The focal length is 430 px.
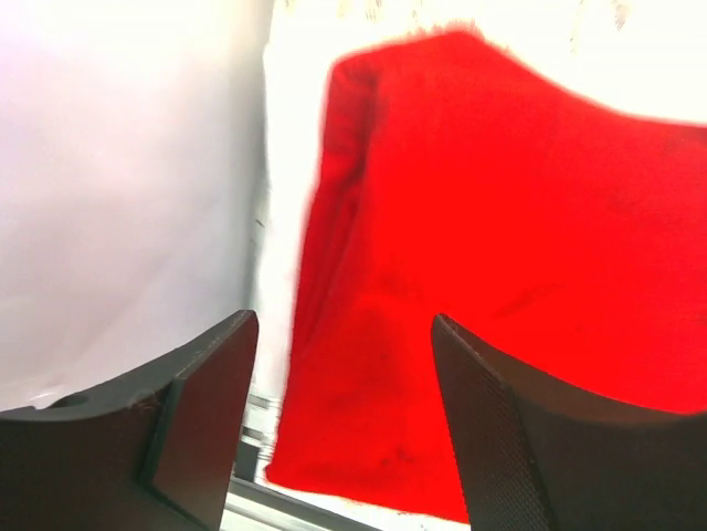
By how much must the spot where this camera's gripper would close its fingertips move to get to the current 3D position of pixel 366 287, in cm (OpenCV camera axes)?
(1.3, -0.9, 7.7)

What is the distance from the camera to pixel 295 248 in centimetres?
24.3

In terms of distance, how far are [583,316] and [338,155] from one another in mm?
149

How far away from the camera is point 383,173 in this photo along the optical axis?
21.1 centimetres

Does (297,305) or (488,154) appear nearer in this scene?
(488,154)

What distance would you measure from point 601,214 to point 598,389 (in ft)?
0.307

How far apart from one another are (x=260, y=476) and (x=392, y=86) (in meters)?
0.284

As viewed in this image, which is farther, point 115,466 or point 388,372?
point 388,372

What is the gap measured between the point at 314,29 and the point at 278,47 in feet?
0.065

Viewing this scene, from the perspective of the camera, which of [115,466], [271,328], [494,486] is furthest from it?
[271,328]

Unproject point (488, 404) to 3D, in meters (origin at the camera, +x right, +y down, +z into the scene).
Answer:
(0.030, 0.028, 0.090)

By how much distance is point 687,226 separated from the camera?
0.193 meters

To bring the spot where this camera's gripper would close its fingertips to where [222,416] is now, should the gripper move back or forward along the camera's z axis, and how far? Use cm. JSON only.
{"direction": "back", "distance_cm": 3.7}

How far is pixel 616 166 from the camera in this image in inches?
7.56

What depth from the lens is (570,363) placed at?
8.88 inches

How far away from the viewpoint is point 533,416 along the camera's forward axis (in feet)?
0.227

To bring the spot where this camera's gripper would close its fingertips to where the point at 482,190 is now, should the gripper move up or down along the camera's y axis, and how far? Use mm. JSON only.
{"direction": "up", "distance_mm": 56}

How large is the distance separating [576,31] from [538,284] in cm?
11.6

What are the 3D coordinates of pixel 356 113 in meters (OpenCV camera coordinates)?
(0.006, -0.078, 0.217)

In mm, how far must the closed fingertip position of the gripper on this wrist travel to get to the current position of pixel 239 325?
36

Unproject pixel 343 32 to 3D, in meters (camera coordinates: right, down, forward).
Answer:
(-0.001, -0.115, 0.209)

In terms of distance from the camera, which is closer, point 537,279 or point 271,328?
point 537,279

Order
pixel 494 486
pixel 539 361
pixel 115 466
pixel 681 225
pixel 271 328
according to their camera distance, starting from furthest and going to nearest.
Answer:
pixel 271 328 > pixel 539 361 > pixel 681 225 > pixel 494 486 > pixel 115 466

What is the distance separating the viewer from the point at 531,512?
72 millimetres

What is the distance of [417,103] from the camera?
20.0 cm

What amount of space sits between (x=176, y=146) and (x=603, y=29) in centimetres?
19.3

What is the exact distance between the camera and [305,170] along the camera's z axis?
226mm
